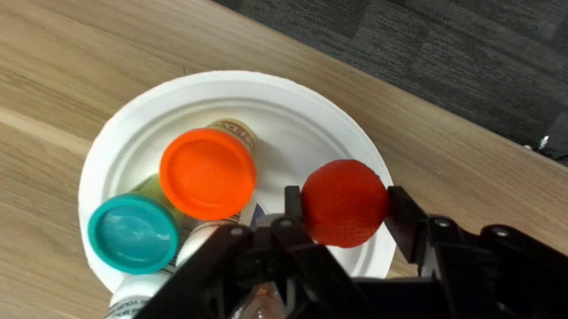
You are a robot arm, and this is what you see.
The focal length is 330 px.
straight-line distance the white plate located at <310, 135> to the teal lid located at <133, 229> (metres)	0.119
closest between the white plate located at <310, 135> and the red ball located at <344, 191>	red ball
the teal lid located at <133, 229> real width (metres)	0.049
the orange lid located at <207, 171> aperture needed (metres)	0.050
